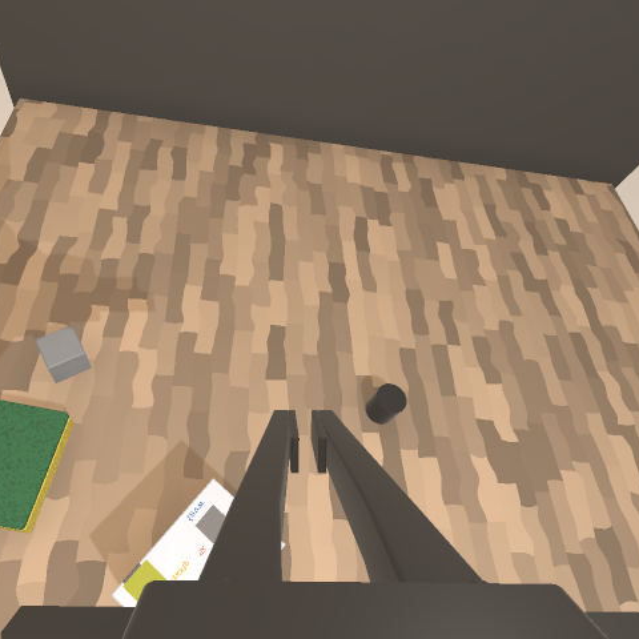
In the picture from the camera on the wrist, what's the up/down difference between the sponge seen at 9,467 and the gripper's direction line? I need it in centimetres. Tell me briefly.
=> Shift 10.1 centimeters down to line up.
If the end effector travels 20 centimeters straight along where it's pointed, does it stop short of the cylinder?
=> yep
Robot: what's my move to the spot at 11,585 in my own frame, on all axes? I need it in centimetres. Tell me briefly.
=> You'd move 21.1 centimeters to the left, 18.2 centimeters down and 16.3 centimeters forward.
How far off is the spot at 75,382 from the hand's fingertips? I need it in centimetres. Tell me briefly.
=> 33.9 centimeters in a straight line.
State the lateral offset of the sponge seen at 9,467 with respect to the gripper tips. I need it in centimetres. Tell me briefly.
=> Close to 22.2 centimeters to the left.
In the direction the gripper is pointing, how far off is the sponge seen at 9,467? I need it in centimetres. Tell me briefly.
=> 18.9 centimeters along the approach axis.
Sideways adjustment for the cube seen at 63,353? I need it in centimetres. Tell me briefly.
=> Around 20.3 centimeters to the left.
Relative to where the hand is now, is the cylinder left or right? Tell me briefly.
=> My answer: right.
